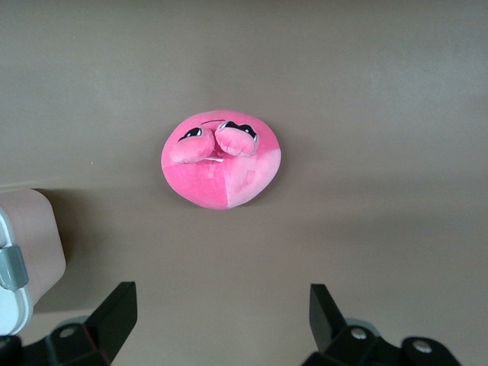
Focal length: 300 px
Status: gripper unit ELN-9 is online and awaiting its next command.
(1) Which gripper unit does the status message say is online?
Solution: The gripper unit that is online is ELN-9.
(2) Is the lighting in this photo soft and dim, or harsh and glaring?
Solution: Soft and fairly dim
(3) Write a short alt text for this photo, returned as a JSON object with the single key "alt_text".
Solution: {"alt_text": "A round pink plush toy with a cartoon face on a plain grey surface, with a pale container at the left edge and black gripper fingers at the bottom."}
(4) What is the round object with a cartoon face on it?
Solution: A pink plush toy
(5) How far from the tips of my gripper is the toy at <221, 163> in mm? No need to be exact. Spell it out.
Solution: two hundred fifty-five millimetres
